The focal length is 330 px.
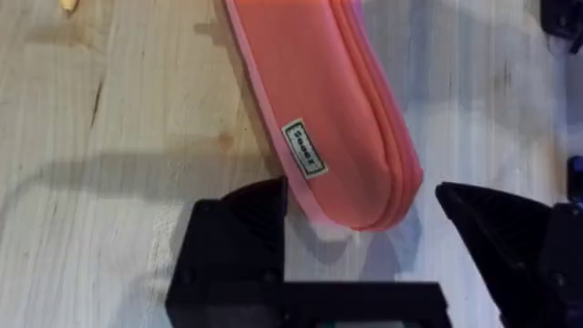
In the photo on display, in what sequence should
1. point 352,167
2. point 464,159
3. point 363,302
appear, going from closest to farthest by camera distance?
1. point 363,302
2. point 352,167
3. point 464,159

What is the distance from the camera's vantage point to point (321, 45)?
0.19 metres

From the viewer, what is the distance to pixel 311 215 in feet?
0.76

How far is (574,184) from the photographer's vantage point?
1.032ft

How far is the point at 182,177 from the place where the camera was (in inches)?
8.79

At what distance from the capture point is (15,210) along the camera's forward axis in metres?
0.20

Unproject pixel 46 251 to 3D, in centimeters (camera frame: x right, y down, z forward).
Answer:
(-14.3, 5.0, 19.6)

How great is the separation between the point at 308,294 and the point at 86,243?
16.4 centimetres

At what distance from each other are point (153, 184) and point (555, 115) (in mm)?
373

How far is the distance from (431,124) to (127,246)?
0.826 feet

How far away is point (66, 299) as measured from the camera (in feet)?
0.64

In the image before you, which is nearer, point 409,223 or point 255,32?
point 255,32

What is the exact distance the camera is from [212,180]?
22.8 centimetres

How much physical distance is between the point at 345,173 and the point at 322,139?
0.03 meters

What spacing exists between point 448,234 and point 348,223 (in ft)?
0.38

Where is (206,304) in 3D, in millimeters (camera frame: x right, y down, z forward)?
(-25, 42, 100)

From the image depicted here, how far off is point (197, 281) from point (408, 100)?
9.32 inches

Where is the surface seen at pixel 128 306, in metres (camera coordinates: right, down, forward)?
(-0.098, 0.085, 0.204)

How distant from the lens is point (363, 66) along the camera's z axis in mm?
181

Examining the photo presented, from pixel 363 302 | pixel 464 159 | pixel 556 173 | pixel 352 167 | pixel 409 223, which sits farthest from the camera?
pixel 556 173

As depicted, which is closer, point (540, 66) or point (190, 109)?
point (190, 109)

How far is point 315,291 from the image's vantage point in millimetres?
104

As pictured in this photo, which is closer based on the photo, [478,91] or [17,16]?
[17,16]
